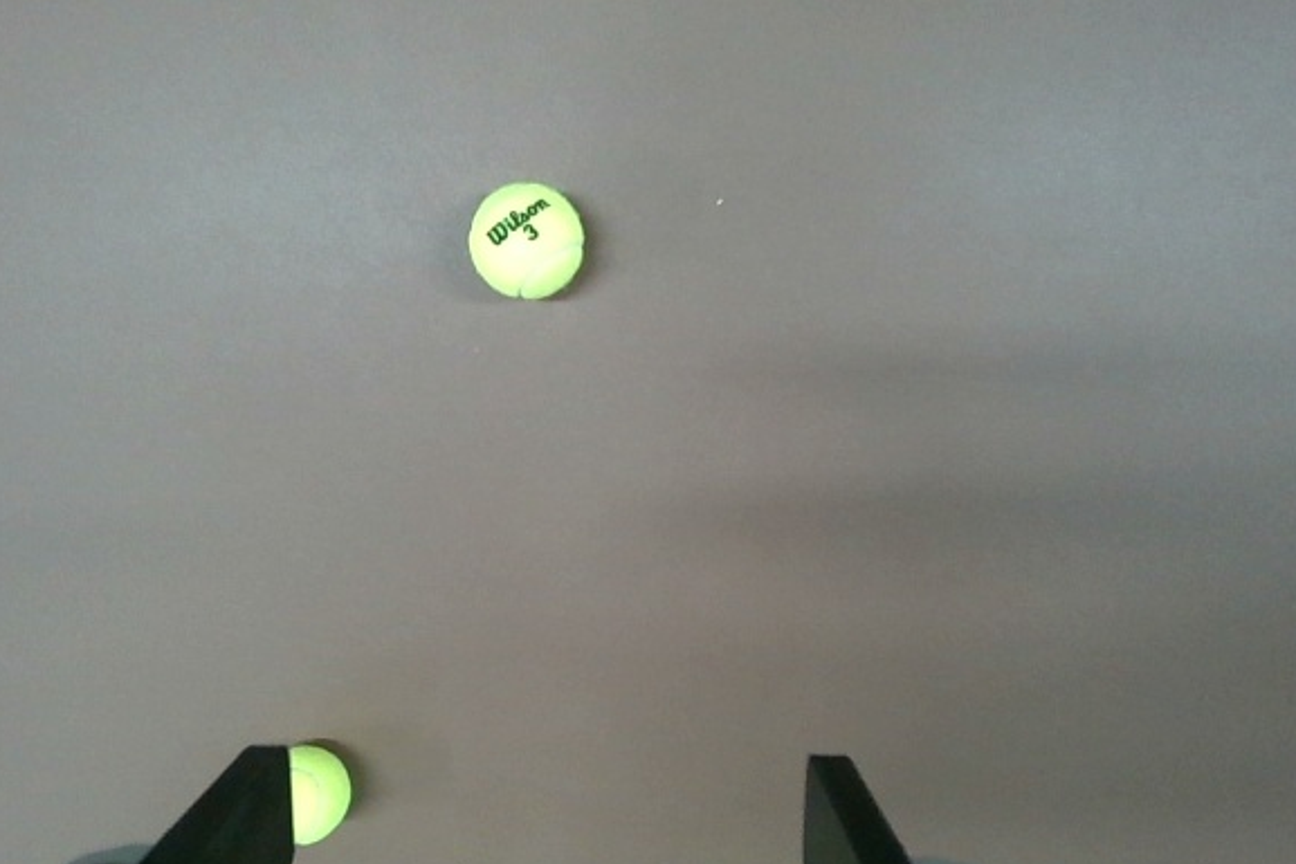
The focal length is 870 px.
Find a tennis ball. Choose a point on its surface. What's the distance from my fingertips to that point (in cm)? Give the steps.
Where the fingertips would meet: pixel (549, 803), depth ≈ 16.4 cm
Tennis ball: pixel (524, 239), depth ≈ 49.9 cm
Forward = object depth - fingertip depth = 49.9 - 16.4 = 33.5 cm
Right of the fingertips ≈ -3.6 cm
Down from the fingertips ≈ -19.7 cm
Straight-line distance = √(forward² + right² + down²) = √(33.5² + (-3.6)² + (-19.7)²) = 39.0 cm
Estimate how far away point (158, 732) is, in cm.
64.8
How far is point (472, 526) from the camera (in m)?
0.604
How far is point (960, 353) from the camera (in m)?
0.569
